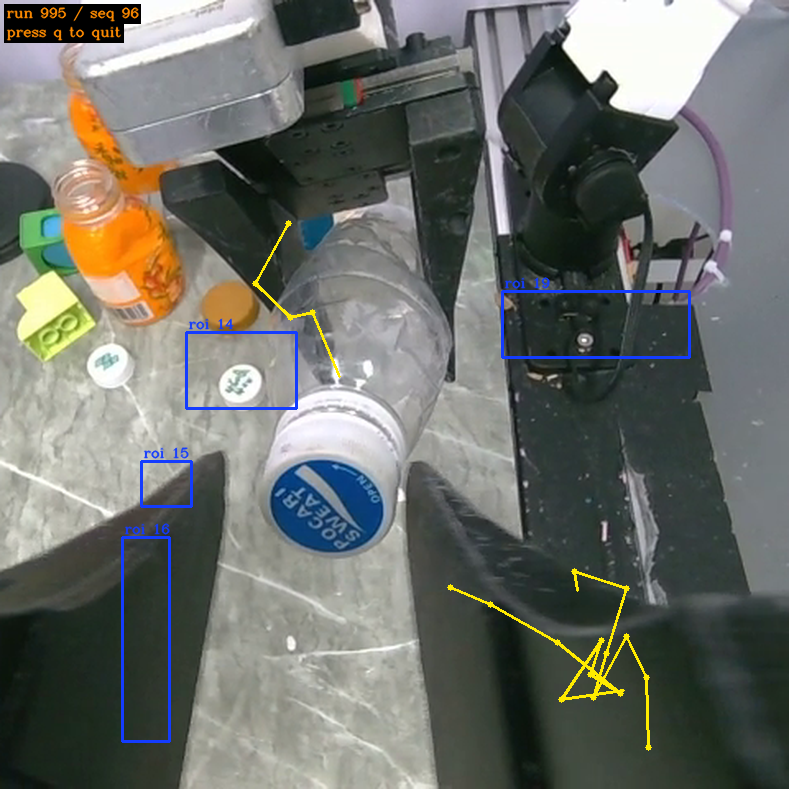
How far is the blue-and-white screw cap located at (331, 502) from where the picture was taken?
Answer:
134 mm
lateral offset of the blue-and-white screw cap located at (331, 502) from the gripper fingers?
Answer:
right: 4 mm
